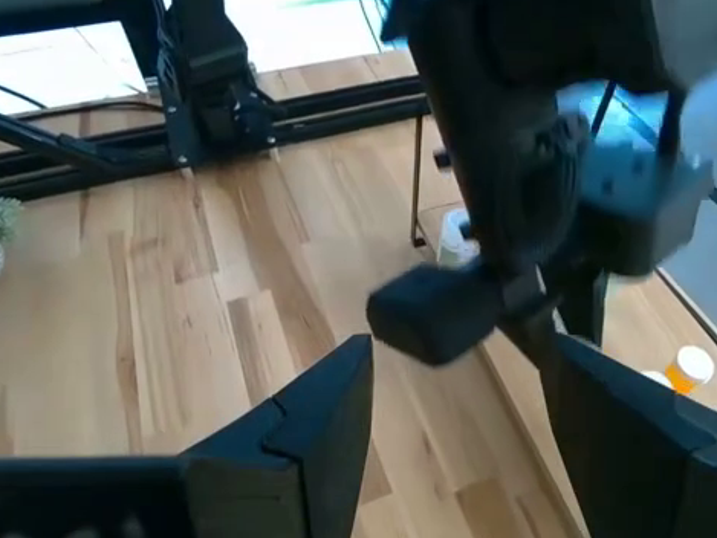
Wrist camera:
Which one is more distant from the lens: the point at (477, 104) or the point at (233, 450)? point at (477, 104)
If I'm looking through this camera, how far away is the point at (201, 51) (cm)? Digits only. 53.5
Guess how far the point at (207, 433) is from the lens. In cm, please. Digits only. 43.1
